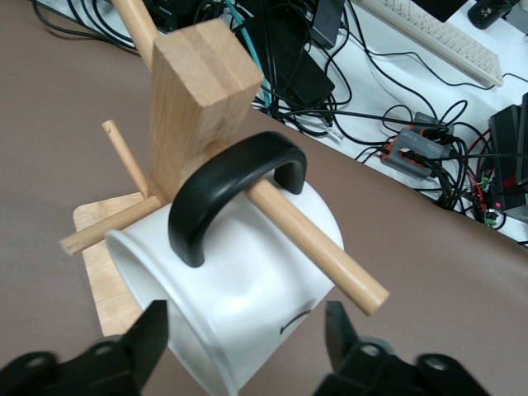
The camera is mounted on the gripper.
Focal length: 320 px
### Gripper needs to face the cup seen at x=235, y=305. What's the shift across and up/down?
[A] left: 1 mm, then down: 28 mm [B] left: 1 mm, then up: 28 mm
B

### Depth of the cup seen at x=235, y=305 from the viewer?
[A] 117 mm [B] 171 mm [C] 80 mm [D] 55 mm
A

